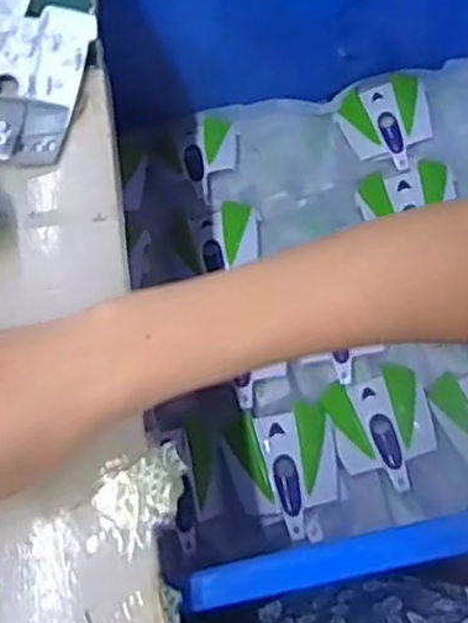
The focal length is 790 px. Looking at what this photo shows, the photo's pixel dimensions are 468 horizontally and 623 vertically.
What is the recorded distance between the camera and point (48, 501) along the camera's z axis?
1.297 feet

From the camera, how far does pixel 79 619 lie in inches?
14.87

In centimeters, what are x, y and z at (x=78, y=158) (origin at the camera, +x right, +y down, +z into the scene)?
(-9.4, -9.2, 46.1)

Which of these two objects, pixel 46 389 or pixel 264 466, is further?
pixel 264 466

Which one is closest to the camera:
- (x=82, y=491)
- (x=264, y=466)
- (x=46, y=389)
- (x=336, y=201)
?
(x=46, y=389)

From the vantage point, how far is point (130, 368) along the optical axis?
0.322 m

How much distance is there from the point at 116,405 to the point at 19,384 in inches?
1.64

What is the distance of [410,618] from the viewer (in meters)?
0.499

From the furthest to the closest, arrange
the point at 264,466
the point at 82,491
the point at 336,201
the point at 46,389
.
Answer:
the point at 336,201, the point at 264,466, the point at 82,491, the point at 46,389

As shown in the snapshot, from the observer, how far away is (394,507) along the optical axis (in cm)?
68.0

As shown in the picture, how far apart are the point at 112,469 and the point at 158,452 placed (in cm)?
2.4

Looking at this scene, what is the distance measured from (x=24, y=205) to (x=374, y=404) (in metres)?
0.376

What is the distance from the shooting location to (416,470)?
2.228ft

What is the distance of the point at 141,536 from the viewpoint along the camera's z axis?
389 mm

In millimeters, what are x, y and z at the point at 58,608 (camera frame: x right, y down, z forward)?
(-80, 133, 379)

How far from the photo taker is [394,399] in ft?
2.316

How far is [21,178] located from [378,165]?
0.432 meters

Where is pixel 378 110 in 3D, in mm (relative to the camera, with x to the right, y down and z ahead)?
(149, -208, 794)

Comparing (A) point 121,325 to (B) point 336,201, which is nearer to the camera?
(A) point 121,325

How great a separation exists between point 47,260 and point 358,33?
1.650ft

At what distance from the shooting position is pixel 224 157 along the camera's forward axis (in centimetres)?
78.1

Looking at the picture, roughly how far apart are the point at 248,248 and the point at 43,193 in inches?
12.59
